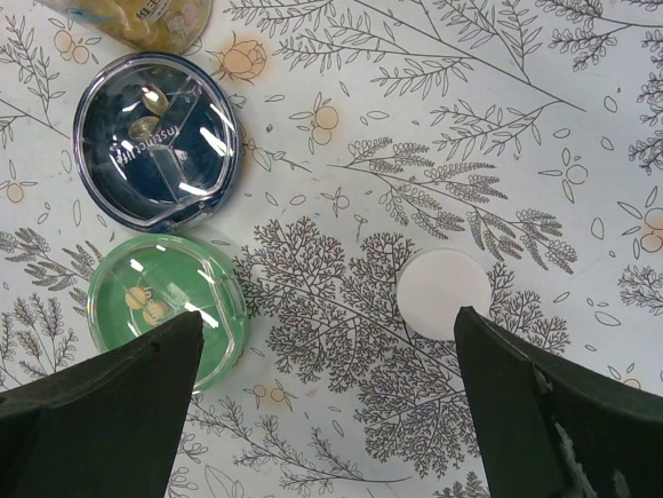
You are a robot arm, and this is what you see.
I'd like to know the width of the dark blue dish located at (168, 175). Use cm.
About 7.2 cm.
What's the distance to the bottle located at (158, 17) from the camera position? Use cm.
About 16.7 cm.
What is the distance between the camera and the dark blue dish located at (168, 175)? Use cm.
About 19.3 cm.
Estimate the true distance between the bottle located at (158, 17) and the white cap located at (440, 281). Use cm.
About 14.9 cm.
